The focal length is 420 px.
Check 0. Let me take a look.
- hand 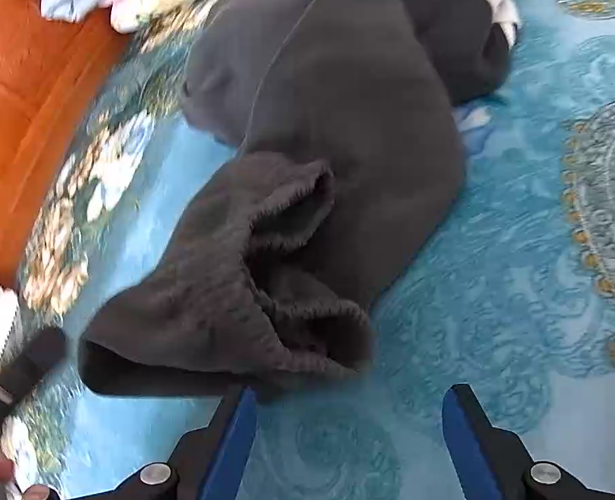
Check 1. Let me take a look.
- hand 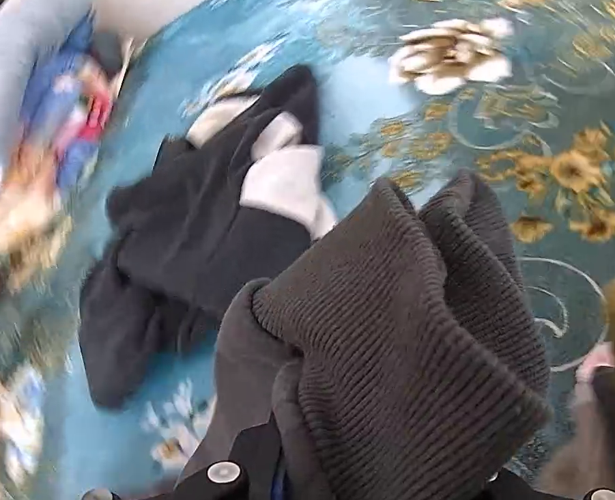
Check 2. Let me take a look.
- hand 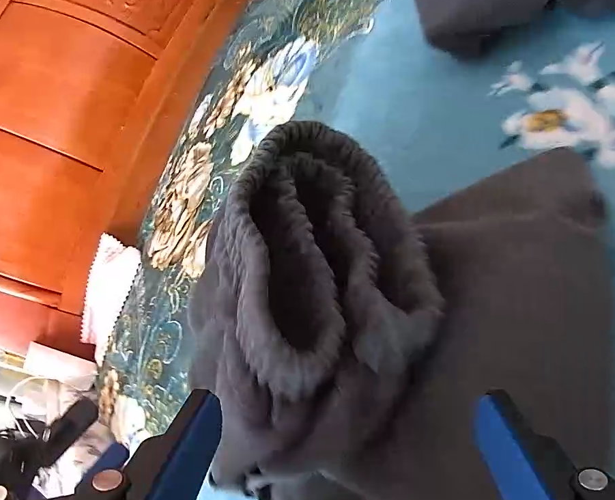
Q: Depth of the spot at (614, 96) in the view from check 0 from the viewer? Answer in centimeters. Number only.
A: 22.3
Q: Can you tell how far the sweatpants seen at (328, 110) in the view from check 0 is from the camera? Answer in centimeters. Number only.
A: 27.8
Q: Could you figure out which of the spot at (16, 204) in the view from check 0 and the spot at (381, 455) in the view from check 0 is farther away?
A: spot at (16, 204) in the view from check 0
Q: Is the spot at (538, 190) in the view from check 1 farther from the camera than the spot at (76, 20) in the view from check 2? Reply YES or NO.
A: NO
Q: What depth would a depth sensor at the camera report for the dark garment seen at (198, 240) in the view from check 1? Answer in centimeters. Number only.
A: 38.2
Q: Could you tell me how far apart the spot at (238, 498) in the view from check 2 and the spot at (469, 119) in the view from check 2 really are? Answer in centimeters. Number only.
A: 34.7
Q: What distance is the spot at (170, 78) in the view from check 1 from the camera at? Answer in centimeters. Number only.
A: 86.4
